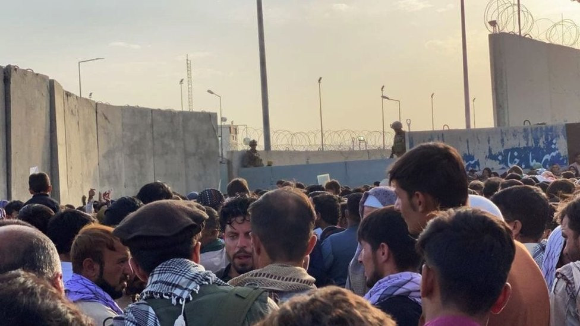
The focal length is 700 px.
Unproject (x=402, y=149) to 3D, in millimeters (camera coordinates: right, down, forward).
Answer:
(2315, -281, 14445)

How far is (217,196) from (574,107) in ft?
91.2

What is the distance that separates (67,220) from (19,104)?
1073 centimetres

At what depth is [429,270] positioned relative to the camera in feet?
7.98

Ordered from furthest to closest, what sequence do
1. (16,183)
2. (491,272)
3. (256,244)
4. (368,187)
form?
(16,183) > (368,187) > (256,244) > (491,272)

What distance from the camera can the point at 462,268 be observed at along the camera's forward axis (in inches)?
93.3

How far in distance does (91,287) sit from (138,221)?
811mm

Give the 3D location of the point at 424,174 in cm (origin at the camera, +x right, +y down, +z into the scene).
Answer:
(60, 5, 312)

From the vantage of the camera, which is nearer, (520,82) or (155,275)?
(155,275)

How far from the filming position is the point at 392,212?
3332 millimetres

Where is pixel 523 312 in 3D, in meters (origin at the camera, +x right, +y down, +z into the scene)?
(0.94, 0.60, 2.82)

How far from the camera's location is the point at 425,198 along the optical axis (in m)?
3.11

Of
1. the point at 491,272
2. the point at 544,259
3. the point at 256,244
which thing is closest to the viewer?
the point at 491,272

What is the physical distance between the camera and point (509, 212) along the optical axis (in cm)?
443

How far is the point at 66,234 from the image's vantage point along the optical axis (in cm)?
423

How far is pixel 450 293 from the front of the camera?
2373 mm

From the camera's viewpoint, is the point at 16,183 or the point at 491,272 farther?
the point at 16,183

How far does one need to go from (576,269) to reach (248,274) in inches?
59.3

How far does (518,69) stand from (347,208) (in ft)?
81.2

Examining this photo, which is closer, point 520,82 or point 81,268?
point 81,268

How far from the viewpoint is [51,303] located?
1.75 metres

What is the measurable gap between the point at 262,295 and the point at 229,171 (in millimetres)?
23468

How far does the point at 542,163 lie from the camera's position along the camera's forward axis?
21391mm
